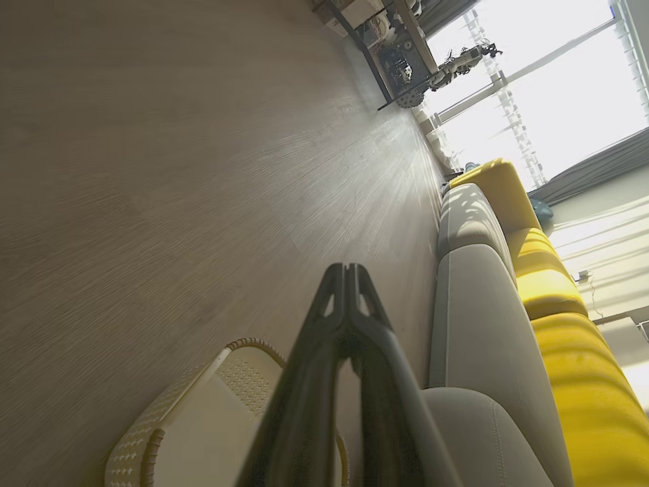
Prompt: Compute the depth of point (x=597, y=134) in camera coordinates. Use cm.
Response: approximately 312.2 centimetres

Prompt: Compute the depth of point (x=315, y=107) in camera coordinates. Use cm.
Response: approximately 131.8 centimetres

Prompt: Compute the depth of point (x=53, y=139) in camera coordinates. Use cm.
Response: approximately 49.1 centimetres

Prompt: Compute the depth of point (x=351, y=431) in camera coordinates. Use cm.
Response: approximately 75.0 centimetres

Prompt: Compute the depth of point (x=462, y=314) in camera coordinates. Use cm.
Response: approximately 125.1 centimetres

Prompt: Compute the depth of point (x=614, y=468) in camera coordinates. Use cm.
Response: approximately 97.9 centimetres

